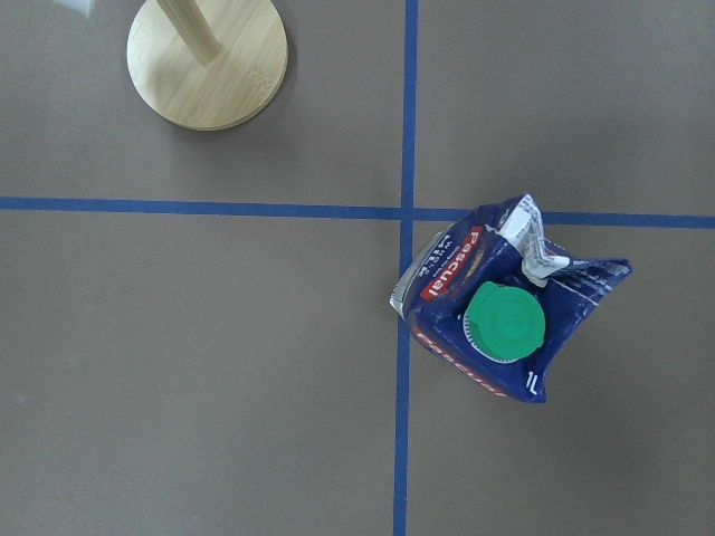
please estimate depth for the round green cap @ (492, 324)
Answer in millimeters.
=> approx. 215 millimeters
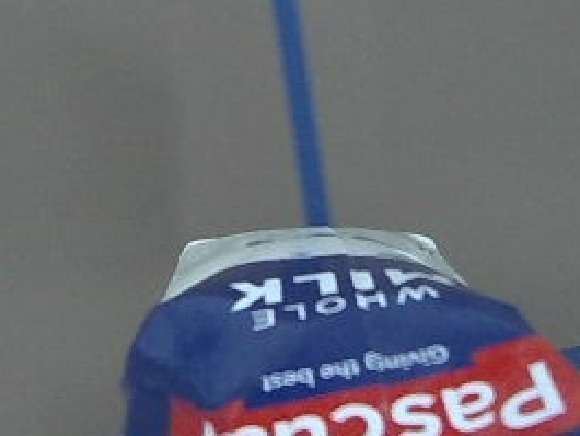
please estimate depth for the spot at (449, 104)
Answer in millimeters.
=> approx. 406 millimeters
